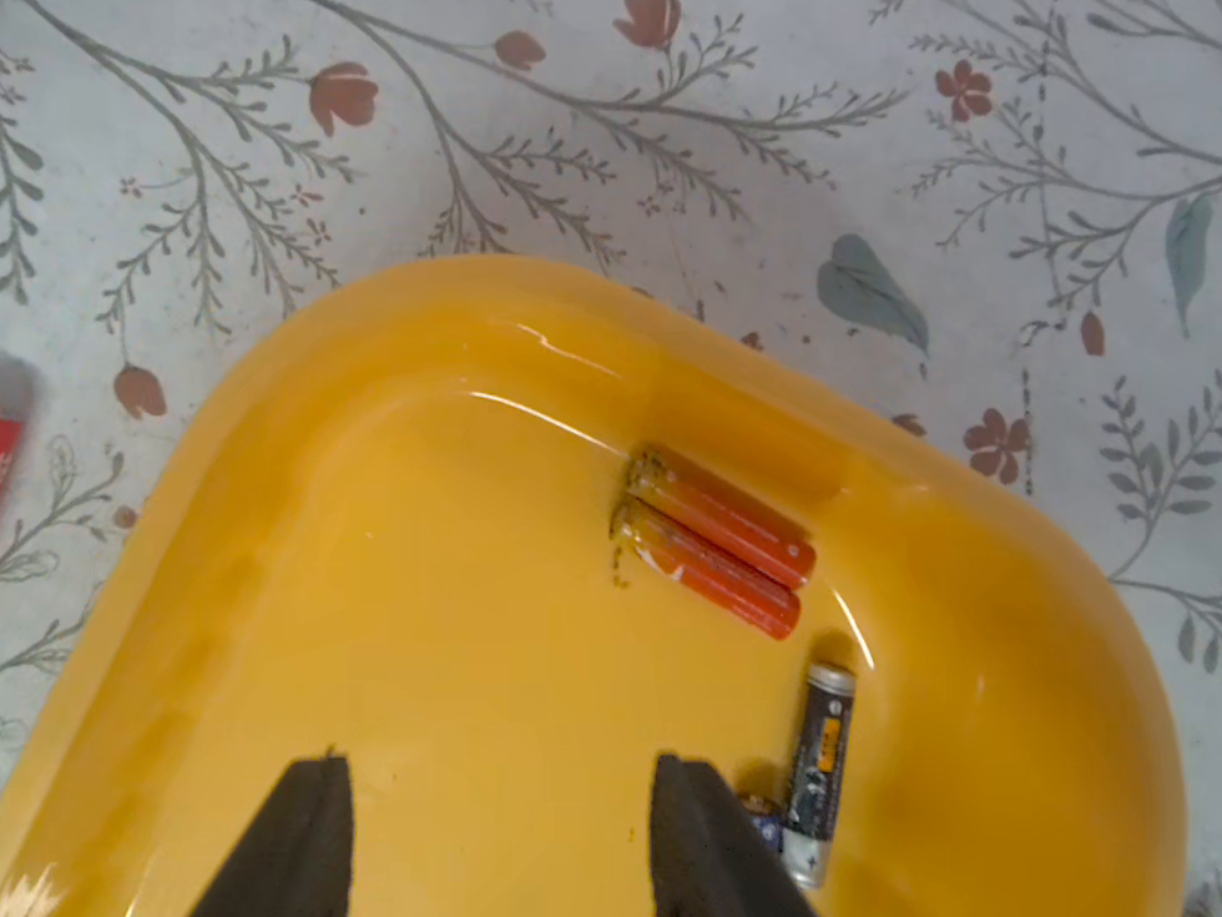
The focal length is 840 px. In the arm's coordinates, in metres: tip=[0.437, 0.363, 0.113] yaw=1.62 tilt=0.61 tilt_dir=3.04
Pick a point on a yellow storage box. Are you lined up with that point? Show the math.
Yellow storage box: at (423, 593)
Going straight down, the gripper lands at: (460, 649)
Gap right in the picture ≈ -0.008 m
Gap up in the picture ≈ 0.011 m
Picture right, in the arm's axes = (cos(yaw), sin(yaw)) = (cos(1.62), sin(1.62)) = (-0.049, 0.999)
Picture up, in the arm's axes = (-sin(yaw), cos(yaw)) = (-0.999, -0.049)
Move = gap right * picture right + gap up * picture up = -0.008 * (-0.049, 0.999) + 0.011 * (-0.999, -0.049) = (-0.011, -0.009) m
Target = tip + move = (0.437, 0.363) + (-0.011, -0.009) = (0.426, 0.354) m
Distance to move = sqrt((-0.011)^2 + (-0.009)^2) = 0.014 m
Lined up (within 0.02 m)? 0.014 < 0.02, so yes
